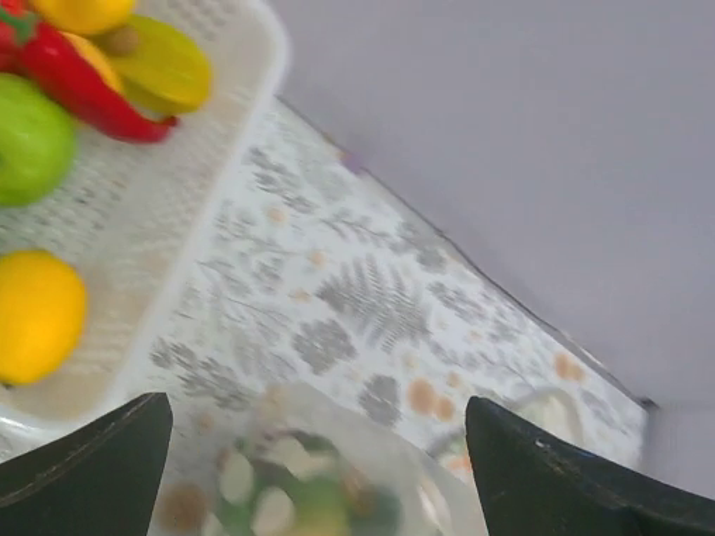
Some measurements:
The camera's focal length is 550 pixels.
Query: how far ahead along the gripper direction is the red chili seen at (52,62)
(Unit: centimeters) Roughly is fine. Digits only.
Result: 24
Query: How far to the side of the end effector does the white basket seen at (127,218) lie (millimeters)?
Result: 148 to the left
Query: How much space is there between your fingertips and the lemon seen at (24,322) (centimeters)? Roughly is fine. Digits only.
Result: 24
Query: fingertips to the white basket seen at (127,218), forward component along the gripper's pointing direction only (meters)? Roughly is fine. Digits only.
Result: 0.26
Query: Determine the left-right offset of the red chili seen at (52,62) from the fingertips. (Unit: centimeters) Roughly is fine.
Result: 15 to the left
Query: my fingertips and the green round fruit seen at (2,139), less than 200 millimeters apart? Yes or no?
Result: no
